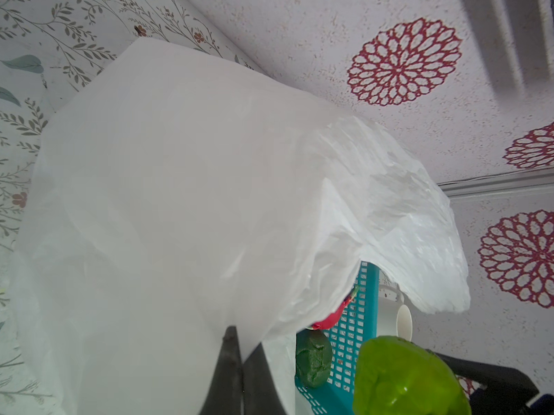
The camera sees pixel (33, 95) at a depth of 0.205 m.
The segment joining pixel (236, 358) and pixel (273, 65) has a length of 0.498 m.
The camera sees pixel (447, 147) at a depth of 0.627 m.
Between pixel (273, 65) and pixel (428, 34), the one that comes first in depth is pixel (428, 34).
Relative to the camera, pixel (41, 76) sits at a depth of 0.210 m.
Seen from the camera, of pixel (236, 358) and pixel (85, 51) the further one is pixel (85, 51).
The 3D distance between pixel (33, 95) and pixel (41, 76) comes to 0.022 m.
